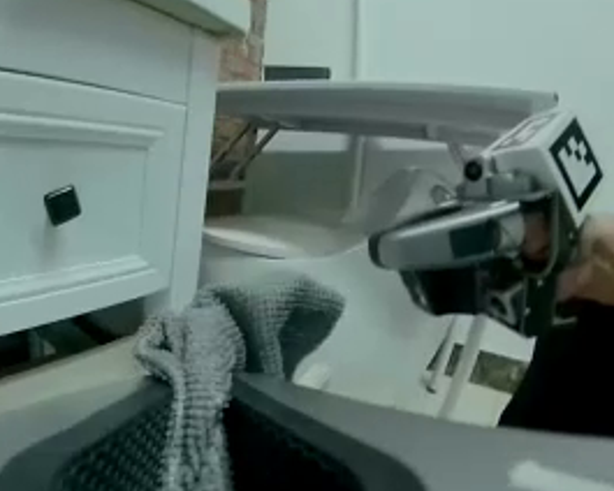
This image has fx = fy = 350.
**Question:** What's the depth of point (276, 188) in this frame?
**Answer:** approximately 132.7 cm

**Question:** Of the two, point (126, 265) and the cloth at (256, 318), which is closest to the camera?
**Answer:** the cloth at (256, 318)

